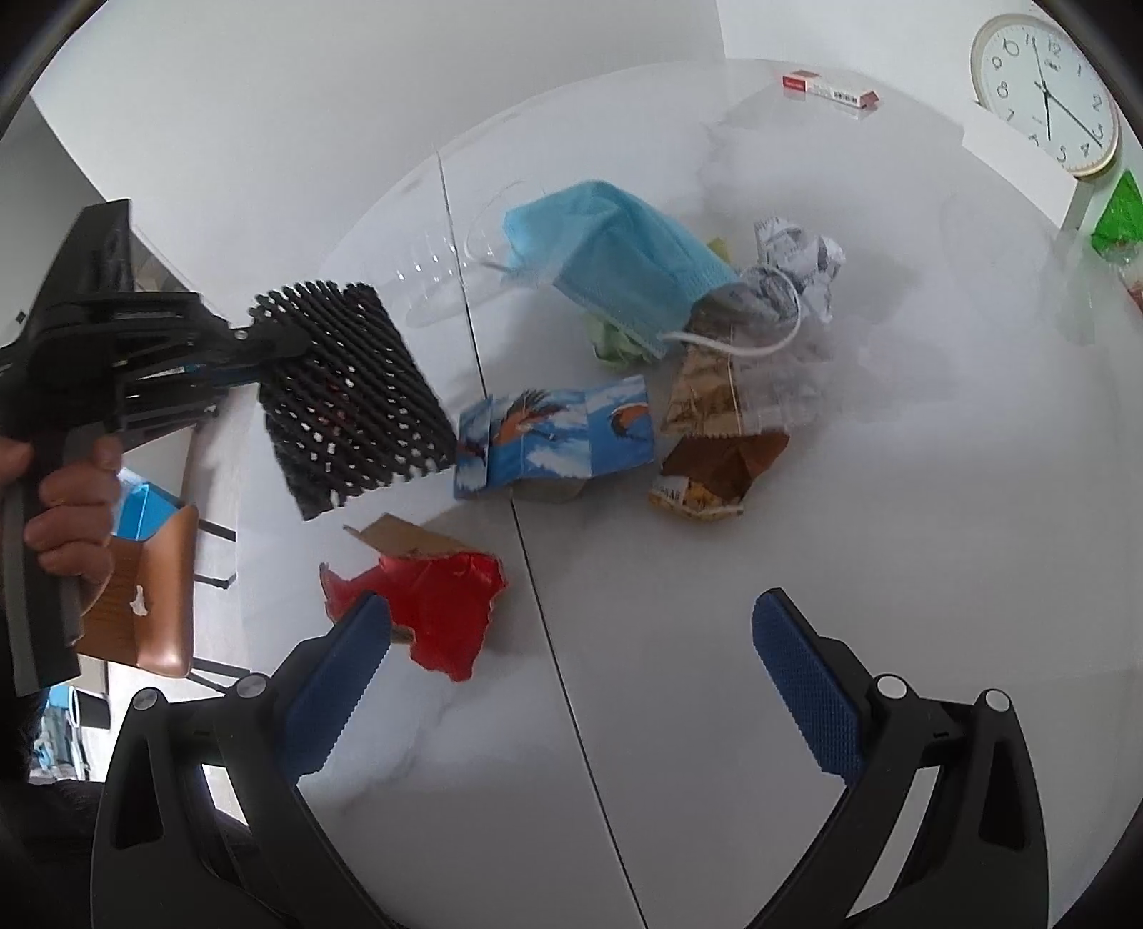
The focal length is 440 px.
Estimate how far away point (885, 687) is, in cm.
6.2
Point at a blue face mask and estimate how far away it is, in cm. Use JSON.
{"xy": [615, 251], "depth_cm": 20.8}
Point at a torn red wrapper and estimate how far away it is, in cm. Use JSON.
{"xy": [436, 601], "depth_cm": 17.8}
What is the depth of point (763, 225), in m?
0.19
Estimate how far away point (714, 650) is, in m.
0.18
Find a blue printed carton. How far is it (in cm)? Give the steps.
Position in the image: (558, 436)
Opposite edges: (462, 448), (653, 424)
Apparent size = sqrt((653 - 462)**2 + (448 - 424)**2) = 193 px
True size ~ 9.6 cm
Depth = focal length * true size / apparent size = 440 * 9.6 / 193 = 21.9 cm
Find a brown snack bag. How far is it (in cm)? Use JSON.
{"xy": [722, 465], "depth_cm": 18.9}
